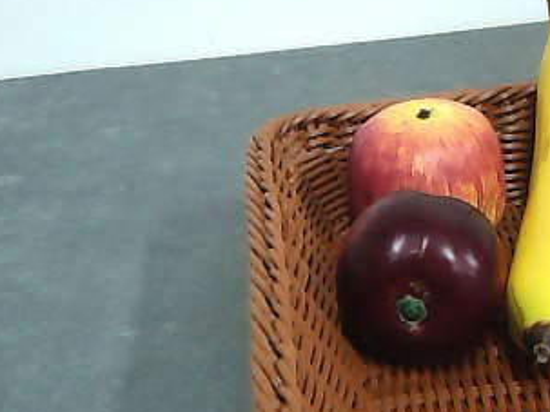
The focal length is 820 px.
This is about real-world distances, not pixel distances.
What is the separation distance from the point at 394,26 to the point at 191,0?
0.168 m

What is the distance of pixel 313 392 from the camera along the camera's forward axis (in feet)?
0.778

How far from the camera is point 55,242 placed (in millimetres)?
451

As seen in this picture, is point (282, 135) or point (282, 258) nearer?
point (282, 258)

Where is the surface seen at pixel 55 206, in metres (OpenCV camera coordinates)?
(-0.125, 0.001, 0.490)

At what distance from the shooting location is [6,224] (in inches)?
18.70

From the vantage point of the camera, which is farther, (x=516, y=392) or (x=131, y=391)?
(x=131, y=391)

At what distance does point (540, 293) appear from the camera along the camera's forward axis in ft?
0.909

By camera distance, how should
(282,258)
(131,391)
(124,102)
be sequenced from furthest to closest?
1. (124,102)
2. (131,391)
3. (282,258)

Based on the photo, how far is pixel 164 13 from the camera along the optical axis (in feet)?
2.262

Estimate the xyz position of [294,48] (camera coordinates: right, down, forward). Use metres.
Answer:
(0.018, -0.132, 0.709)

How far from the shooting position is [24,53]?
2.293ft

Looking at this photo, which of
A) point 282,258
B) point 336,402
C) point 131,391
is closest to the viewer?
point 336,402

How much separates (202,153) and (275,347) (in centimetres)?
30.6

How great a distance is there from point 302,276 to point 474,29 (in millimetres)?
475

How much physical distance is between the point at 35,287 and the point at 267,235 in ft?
0.516

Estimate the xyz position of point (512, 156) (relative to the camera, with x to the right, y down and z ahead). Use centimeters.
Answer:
(11.6, -2.4, 39.7)

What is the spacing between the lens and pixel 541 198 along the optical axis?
32.6cm

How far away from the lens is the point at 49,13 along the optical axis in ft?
2.249

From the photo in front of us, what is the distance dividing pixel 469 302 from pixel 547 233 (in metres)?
0.049

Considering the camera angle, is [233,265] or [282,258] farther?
[233,265]

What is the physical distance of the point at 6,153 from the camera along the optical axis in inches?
22.55

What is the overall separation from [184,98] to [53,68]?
5.35 inches
